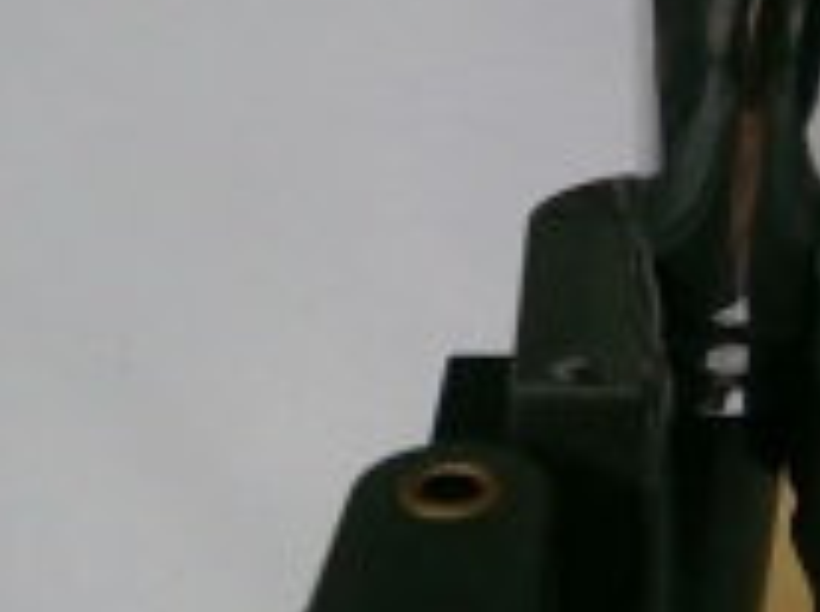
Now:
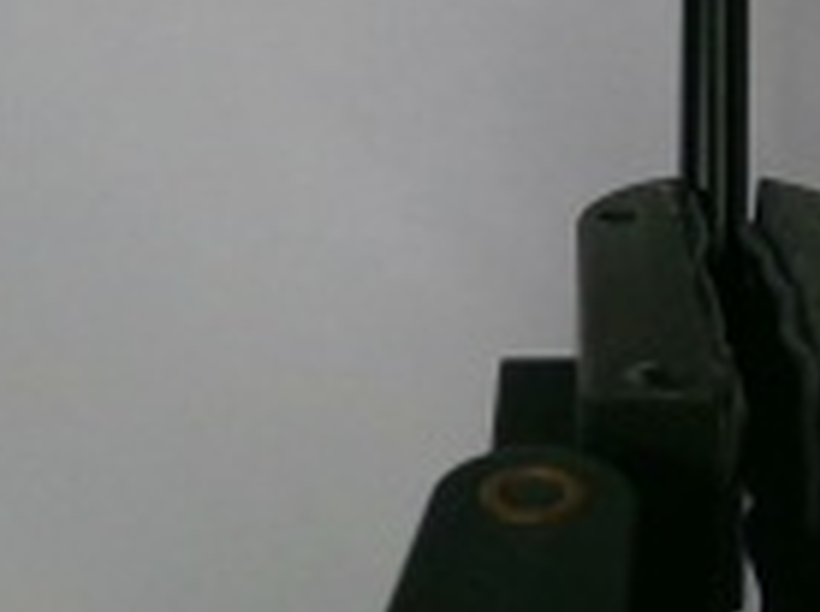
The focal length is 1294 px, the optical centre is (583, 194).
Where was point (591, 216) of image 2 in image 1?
on the gripper
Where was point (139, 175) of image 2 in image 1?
out of view
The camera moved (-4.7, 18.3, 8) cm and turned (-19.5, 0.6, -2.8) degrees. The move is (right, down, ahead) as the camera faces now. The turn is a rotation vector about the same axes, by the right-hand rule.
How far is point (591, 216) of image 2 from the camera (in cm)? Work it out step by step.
Same point in image 1: it moves with the camera, so can't triangulate
Depth by eye ≈ 10.0 cm
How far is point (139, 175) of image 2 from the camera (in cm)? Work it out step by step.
Same point in image 1: out of view, so can't triangulate
Depth by eye ≈ 15.1 cm
